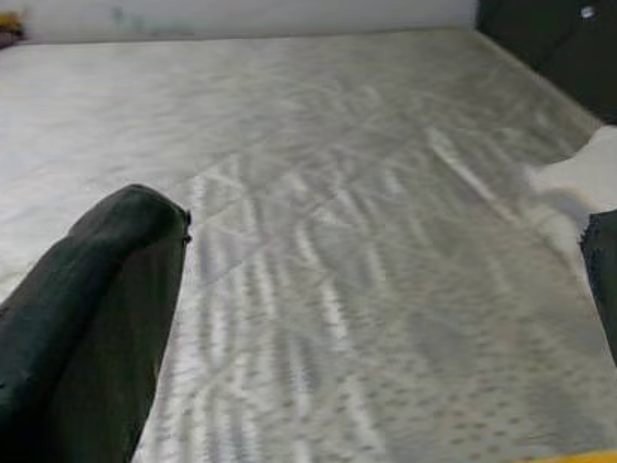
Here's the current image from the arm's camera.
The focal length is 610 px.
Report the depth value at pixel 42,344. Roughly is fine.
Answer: It's roughly 63 millimeters from the lens.
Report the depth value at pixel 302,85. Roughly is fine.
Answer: It's roughly 1164 millimeters from the lens.
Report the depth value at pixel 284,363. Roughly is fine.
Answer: It's roughly 608 millimeters from the lens.
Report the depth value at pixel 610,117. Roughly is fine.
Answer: It's roughly 1028 millimeters from the lens.
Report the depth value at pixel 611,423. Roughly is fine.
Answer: It's roughly 559 millimeters from the lens.
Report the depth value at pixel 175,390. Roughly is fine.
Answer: It's roughly 582 millimeters from the lens.
